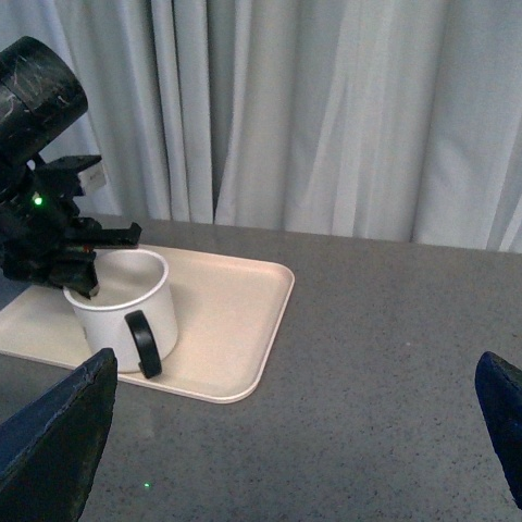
Which side, right or left, should the arm veer to deliberately nudge the mug? Answer in JSON.
=> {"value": "left"}
If the gripper pulled the handle sideways toward itself, which way would the handle slide, right or left, from the camera's view? Answer in JSON.
=> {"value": "right"}
Suppose the image is cut down the middle and the two halves trade places. Would the handle then sit in the right-hand half? Answer in JSON.
=> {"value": "yes"}
In the camera's view, shifting the gripper which way, left or right, would narrow the sideways gap to the mug? Answer in JSON.
=> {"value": "left"}
